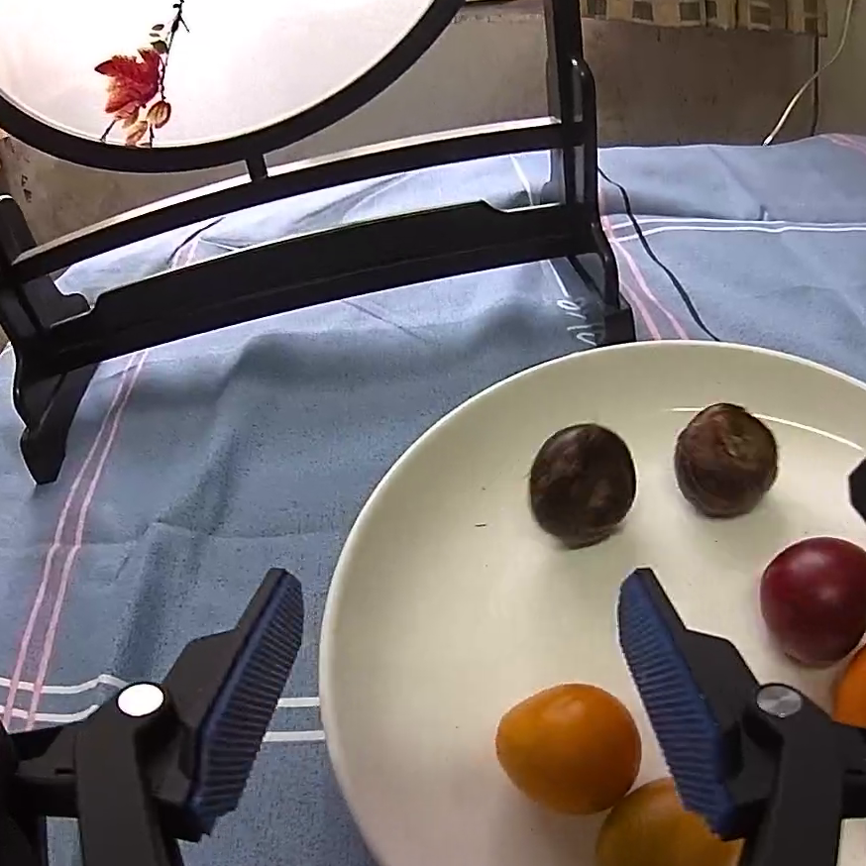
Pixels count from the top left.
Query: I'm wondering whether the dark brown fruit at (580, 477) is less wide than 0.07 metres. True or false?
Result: True.
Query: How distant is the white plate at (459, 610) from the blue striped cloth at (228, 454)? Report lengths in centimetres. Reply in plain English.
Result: The real-world distance between the blue striped cloth at (228, 454) and the white plate at (459, 610) is approximately 14.5 centimetres.
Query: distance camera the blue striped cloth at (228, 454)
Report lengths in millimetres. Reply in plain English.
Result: The blue striped cloth at (228, 454) sits 281 millimetres from the camera.
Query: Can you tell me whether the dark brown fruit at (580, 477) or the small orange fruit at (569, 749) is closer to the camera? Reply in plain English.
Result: Between the dark brown fruit at (580, 477) and the small orange fruit at (569, 749), the one more in the foreground is the small orange fruit.
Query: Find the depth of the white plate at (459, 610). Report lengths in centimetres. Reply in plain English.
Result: Seen from the camera, the white plate at (459, 610) lies at a depth of 20.4 centimetres.
